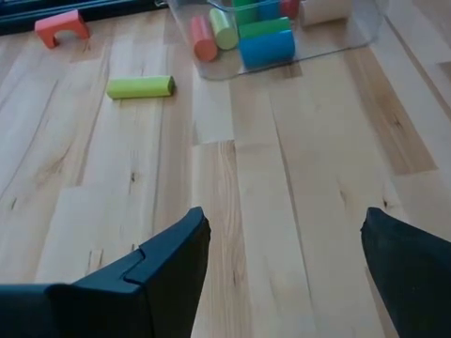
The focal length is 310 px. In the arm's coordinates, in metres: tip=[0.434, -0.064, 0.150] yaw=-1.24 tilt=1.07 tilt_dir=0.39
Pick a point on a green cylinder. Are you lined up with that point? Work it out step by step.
Green cylinder: pixel (255, 29)
Going straight down, the gripper lands at: (295, 325)
Error right in the picture ~ -0.019 m
Error up in the picture ~ 0.310 m
Picture right, in the arm's axes = (cos(yaw), sin(yaw)) = (cos(-1.24), sin(-1.24)) = (0.325, -0.946)
Picture up, in the arm's axes = (-sin(yaw), cos(yaw)) = (0.946, 0.325)
Move = error right * picture right + error up * picture up = -0.019 * (0.325, -0.946) + 0.310 * (0.946, 0.325) = (0.287, 0.119) m
New position = tip + move = (0.434, -0.064) + (0.287, 0.119) = (0.721, 0.055) m
Distance to move = sqrt(0.287**2 + 0.119**2) = 0.311 m
Lined up (within 0.02 m)? 0.311 >= 0.02, so no
